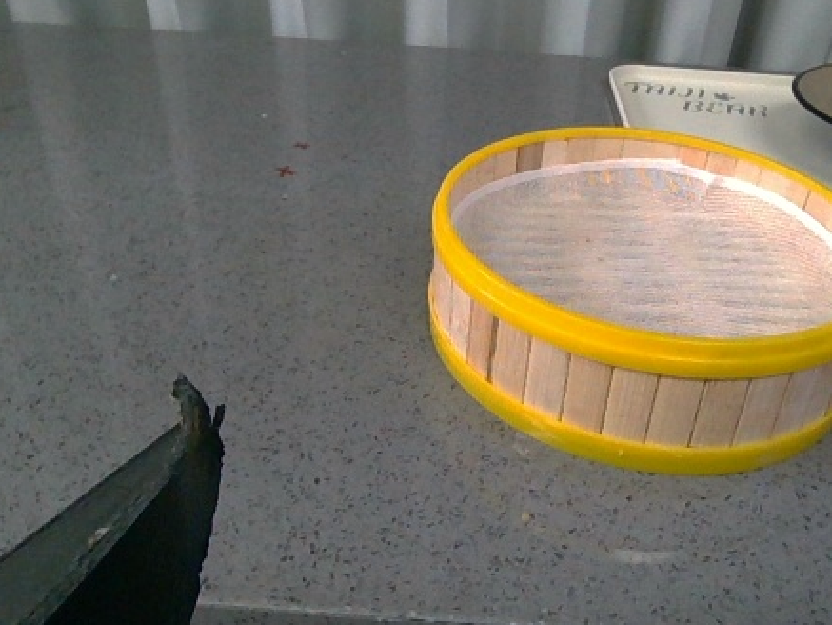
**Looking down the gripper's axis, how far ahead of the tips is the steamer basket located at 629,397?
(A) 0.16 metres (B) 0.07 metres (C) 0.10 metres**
A

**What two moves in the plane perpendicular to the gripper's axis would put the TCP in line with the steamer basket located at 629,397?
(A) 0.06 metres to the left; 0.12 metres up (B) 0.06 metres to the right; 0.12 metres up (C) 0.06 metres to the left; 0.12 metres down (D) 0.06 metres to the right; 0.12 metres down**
D

